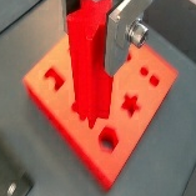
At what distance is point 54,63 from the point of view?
0.405 meters

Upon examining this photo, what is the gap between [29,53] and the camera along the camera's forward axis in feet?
1.543

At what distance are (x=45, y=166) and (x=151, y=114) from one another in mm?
217

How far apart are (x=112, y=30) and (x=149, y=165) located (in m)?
0.325

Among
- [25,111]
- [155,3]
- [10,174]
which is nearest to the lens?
[10,174]

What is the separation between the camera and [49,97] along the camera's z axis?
374mm

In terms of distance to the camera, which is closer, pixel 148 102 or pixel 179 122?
pixel 148 102

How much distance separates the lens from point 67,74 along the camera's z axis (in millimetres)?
399

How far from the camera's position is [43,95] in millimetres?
375

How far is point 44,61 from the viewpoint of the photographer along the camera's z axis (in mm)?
405

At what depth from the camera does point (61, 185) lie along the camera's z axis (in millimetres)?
367

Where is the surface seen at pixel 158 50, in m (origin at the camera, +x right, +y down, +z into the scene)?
(0.153, -0.092, 0.504)

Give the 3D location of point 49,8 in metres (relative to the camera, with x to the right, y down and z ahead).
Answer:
(-0.138, -0.191, 0.532)

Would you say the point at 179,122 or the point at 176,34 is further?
the point at 176,34

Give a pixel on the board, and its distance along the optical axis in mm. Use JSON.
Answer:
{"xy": [131, 132], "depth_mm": 363}

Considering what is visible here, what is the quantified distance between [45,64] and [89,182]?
198mm

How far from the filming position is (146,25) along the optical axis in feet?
1.750

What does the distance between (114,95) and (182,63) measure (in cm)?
21.9
